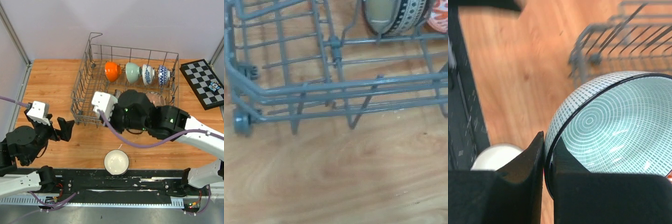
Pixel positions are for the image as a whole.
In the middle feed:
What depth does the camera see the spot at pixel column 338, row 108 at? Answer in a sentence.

From the lens, the spot at pixel column 338, row 108 is about 498 millimetres away.

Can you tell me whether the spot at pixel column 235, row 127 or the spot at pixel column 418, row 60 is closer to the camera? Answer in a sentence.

Of the spot at pixel column 235, row 127 and the spot at pixel column 418, row 60, the one in front from the camera's view is the spot at pixel column 235, row 127.

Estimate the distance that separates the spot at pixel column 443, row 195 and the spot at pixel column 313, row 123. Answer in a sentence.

The vector from the spot at pixel column 443, row 195 to the spot at pixel column 313, row 123 has a length of 163 millimetres.

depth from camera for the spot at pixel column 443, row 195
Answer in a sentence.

Measured from the camera, the spot at pixel column 443, row 195 is 482 millimetres away.

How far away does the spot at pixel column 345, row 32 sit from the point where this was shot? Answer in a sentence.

From the lens, the spot at pixel column 345, row 32 is about 543 millimetres away.

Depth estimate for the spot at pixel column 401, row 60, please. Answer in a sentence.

The distance between the lens and the spot at pixel column 401, row 60 is 546 millimetres.

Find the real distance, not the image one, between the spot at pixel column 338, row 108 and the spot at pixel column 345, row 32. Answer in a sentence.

The direct distance between the spot at pixel column 338, row 108 and the spot at pixel column 345, row 32 works out to 107 millimetres.

